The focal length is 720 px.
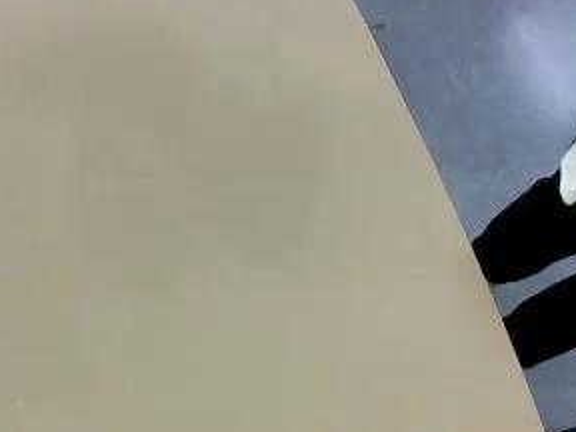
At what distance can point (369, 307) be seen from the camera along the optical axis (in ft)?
2.371

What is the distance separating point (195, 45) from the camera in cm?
81.5

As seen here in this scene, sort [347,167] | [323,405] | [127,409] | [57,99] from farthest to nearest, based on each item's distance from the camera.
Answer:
[347,167]
[57,99]
[323,405]
[127,409]

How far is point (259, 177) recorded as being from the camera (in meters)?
0.755

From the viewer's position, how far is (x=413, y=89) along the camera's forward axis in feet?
6.889

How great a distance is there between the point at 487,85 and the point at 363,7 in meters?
0.450

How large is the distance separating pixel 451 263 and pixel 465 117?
4.650ft

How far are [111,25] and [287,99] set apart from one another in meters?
0.218

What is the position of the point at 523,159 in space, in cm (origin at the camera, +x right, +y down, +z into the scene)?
(70.1, -17.6, 209.2)

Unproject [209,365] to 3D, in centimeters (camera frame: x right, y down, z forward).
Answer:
(-7.1, 13.5, 65.0)

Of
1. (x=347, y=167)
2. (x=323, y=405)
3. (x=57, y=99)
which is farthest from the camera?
(x=347, y=167)

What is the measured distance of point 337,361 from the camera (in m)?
0.686

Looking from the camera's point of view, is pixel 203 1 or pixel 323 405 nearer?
pixel 323 405

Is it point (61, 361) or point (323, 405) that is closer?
point (61, 361)

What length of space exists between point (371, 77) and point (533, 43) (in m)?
1.724

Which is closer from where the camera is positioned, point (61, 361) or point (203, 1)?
point (61, 361)

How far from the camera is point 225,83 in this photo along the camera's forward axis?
80.0 cm

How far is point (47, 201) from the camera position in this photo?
2.231ft

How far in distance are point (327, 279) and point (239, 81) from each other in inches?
9.74

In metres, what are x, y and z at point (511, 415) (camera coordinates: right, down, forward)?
(0.236, 0.200, 0.713)

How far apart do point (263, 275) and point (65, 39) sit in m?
0.347

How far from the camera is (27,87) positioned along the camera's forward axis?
73.4 cm

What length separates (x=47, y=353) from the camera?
0.615 m
